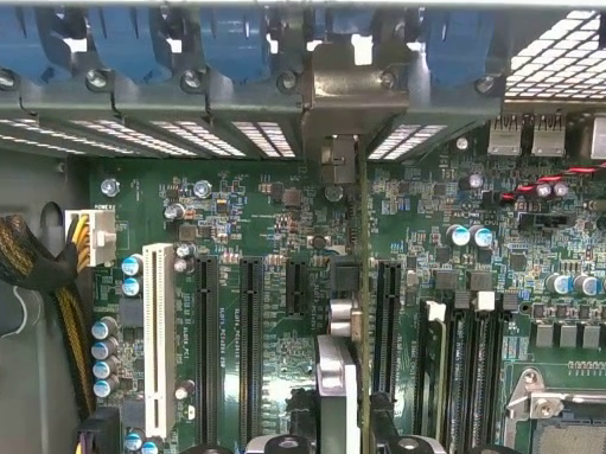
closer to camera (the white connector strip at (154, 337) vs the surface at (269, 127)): surface at (269, 127)
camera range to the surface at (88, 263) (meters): 0.191
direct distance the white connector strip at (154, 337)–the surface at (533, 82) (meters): 0.177
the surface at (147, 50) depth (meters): 0.089
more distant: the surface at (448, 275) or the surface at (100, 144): surface at (448, 275)
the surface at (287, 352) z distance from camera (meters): 0.213
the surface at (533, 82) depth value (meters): 0.150
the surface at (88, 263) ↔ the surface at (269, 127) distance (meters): 0.111
